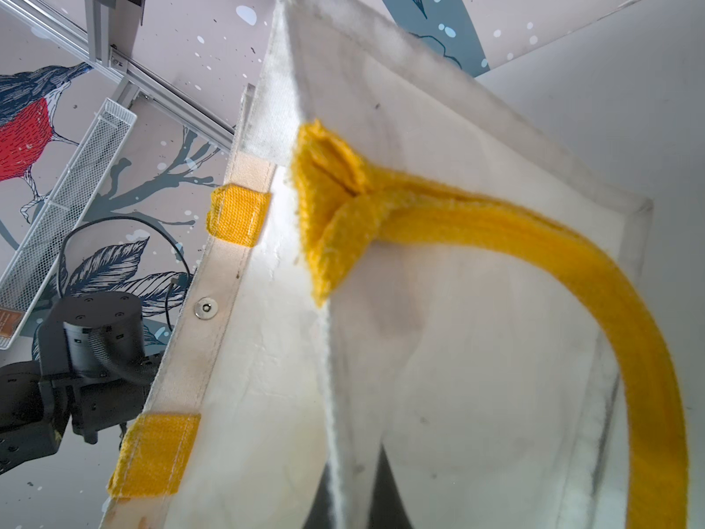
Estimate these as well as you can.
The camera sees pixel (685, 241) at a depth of 19 cm.
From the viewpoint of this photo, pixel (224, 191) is 20 cm away.
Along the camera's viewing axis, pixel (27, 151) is 60 cm out.
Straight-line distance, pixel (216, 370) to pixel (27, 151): 75 cm.
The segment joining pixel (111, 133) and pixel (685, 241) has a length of 89 cm.
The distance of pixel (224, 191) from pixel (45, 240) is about 65 cm.
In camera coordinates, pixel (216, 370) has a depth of 20 cm.
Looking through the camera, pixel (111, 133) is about 63 cm away.
